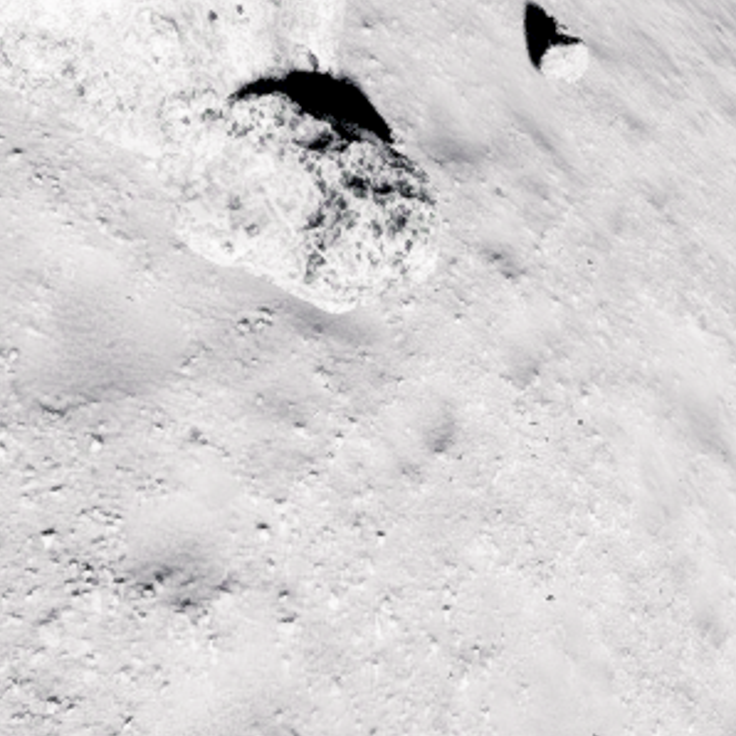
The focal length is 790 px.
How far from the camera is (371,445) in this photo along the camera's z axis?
19.3 feet

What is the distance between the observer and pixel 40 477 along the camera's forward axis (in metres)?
4.25

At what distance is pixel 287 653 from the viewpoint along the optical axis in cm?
500

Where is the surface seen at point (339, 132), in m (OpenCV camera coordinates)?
(-0.21, -1.77, 5.66)

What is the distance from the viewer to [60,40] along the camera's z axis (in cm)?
453

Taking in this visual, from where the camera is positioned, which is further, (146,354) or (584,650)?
(584,650)

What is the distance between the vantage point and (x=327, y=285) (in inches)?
221

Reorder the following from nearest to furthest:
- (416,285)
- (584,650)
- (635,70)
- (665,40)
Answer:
(416,285) → (584,650) → (635,70) → (665,40)

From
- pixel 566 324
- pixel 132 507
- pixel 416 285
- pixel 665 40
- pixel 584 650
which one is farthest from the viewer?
pixel 665 40

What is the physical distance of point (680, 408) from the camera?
29.8 feet

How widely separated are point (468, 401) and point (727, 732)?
4.14m

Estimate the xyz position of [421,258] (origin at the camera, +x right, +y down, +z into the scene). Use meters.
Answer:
(0.39, -0.84, 5.77)

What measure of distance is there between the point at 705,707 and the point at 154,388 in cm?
605

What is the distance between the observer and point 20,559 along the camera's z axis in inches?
161

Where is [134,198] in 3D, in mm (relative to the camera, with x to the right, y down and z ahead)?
(-1529, -1124, 5044)

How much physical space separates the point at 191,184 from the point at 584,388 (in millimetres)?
4474

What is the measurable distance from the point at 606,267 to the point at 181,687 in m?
6.33

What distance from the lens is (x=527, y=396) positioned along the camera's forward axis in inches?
285

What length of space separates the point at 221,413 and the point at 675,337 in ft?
20.8

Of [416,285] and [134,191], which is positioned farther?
[416,285]

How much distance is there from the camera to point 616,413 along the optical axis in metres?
8.14

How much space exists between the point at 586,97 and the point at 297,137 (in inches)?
225

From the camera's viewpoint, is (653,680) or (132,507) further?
(653,680)
